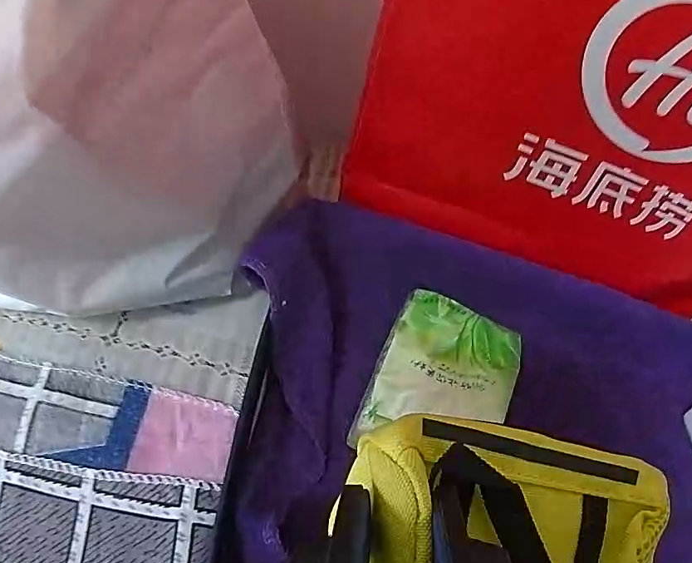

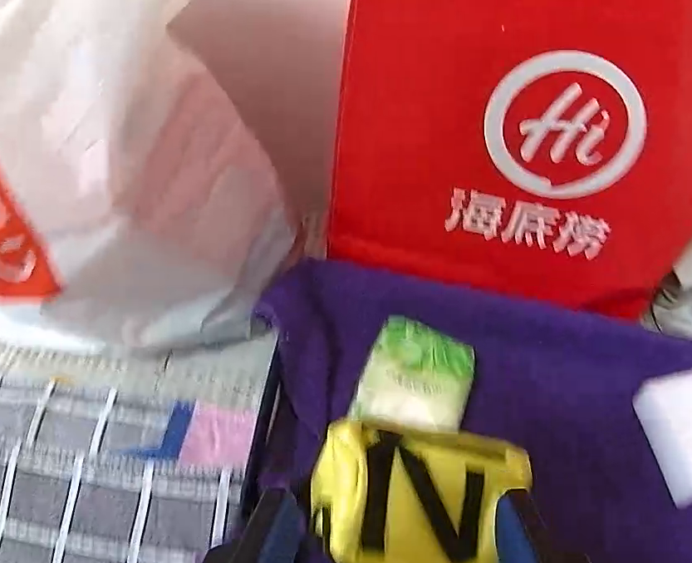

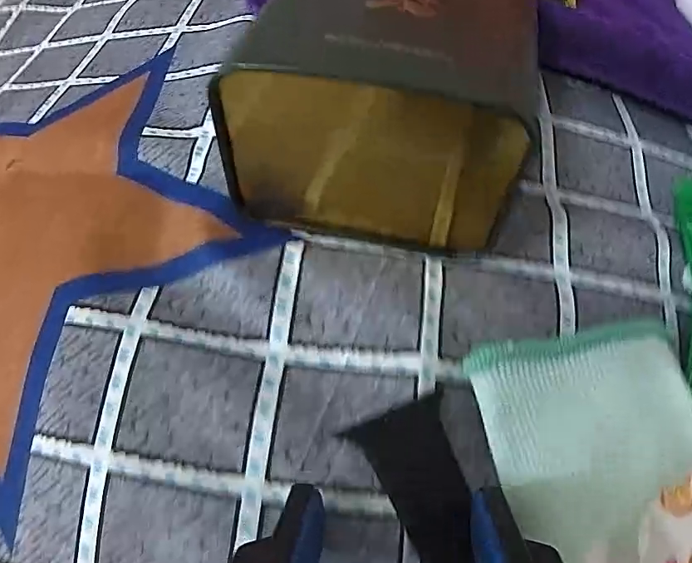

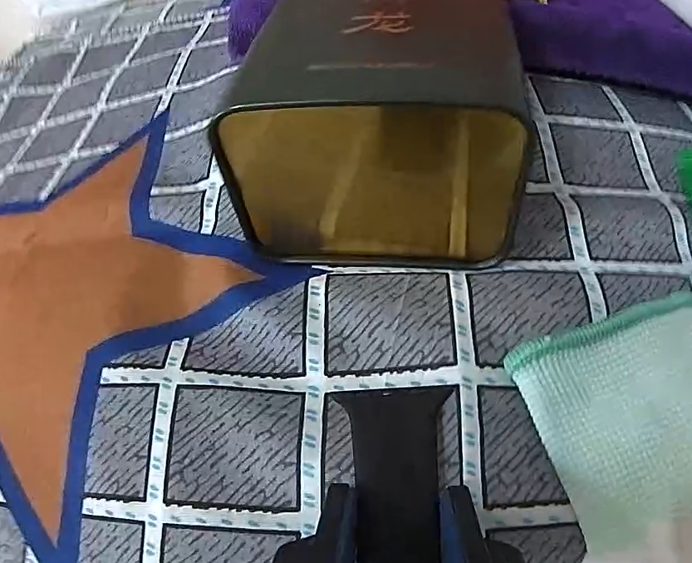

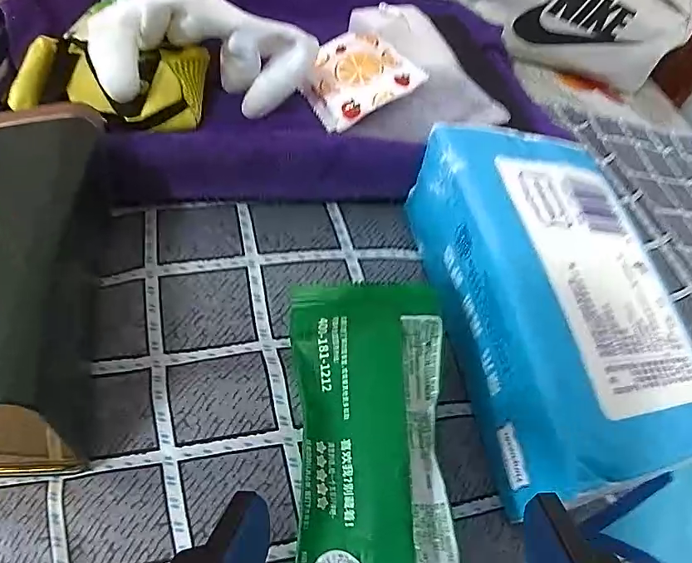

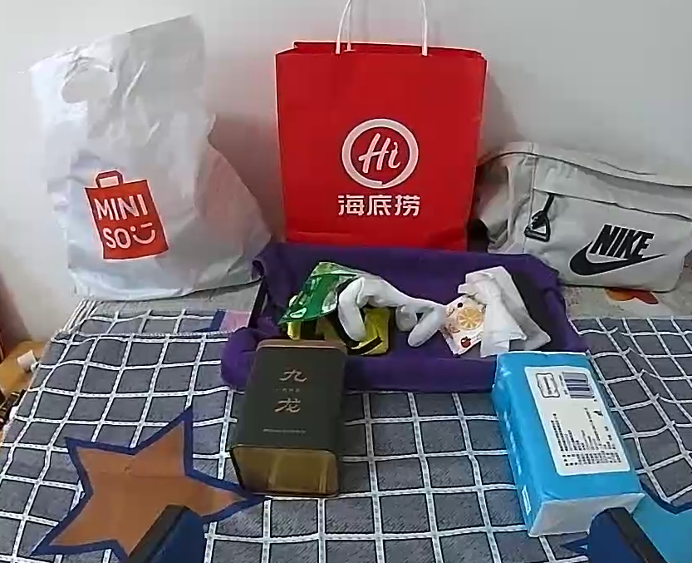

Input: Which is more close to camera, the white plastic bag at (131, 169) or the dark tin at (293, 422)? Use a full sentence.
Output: Looking at the white plastic bag at (131, 169) and the dark tin at (293, 422), the camera sits closer to the dark tin.
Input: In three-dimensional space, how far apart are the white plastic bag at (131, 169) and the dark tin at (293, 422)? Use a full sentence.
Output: Taking depth into account, the white plastic bag at (131, 169) and the dark tin at (293, 422) are 12.0 in apart.
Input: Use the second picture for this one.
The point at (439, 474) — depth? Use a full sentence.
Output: The point at (439, 474) lies at roughly 9.0 in from the camera.
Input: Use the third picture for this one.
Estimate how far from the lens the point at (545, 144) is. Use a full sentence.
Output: From the look of it, the point at (545, 144) is 7.4 in from the camera.
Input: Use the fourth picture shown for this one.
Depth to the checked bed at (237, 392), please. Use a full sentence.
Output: From the lens, the checked bed at (237, 392) is about 5.5 in away.
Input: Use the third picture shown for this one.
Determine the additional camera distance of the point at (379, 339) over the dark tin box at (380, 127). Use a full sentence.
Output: Behind the dark tin box at (380, 127), at a greater camera distance, sits the point at (379, 339), by 0.9 in.
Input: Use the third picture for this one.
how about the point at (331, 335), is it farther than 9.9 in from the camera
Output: No
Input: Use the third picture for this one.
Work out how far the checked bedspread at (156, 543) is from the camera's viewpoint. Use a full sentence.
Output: Looking through the camera, the checked bedspread at (156, 543) is about 4.4 in away.
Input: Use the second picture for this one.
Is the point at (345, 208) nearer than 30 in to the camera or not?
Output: Yes
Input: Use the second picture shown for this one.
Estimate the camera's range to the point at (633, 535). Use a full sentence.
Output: The estimated depth of the point at (633, 535) from the camera is 9.2 in.
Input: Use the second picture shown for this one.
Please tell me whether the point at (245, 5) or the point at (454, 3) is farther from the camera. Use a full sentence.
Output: Given the point at (245, 5) and the point at (454, 3), the farther one from the lens is the point at (245, 5).
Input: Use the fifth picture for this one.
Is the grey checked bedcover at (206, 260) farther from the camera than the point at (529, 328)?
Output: Yes
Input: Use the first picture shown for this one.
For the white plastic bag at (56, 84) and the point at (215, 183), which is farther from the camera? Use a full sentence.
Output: Comparing how far the white plastic bag at (56, 84) and the point at (215, 183) are from the camera, the farther is the point at (215, 183).
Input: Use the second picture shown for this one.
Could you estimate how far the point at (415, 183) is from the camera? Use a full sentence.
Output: From the lens, the point at (415, 183) is about 10.8 in away.
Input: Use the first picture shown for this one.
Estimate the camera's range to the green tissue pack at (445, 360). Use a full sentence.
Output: The depth of the green tissue pack at (445, 360) is 8.1 in.
